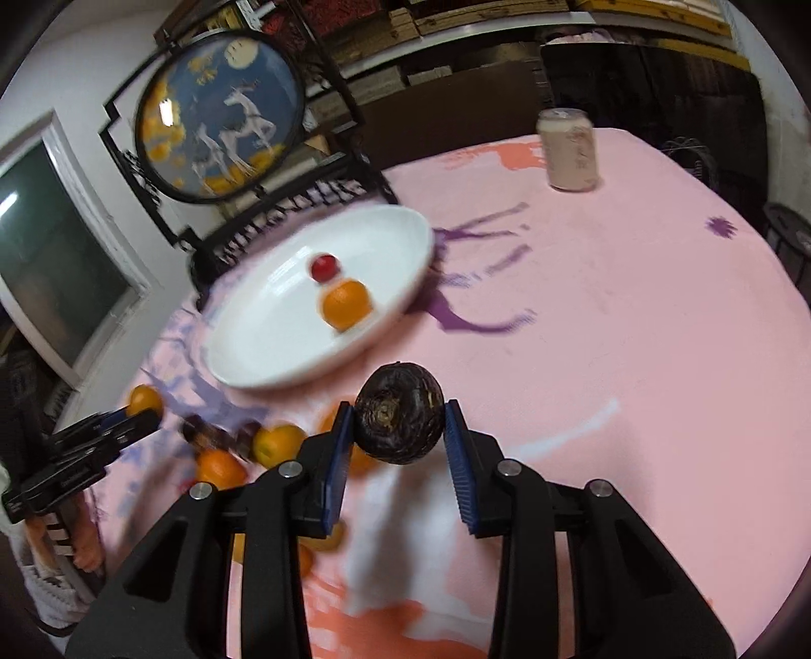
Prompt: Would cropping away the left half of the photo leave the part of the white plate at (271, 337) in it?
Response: no

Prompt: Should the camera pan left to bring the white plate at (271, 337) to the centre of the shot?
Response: yes

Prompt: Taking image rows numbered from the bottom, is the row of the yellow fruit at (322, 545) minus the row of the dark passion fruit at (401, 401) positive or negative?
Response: negative

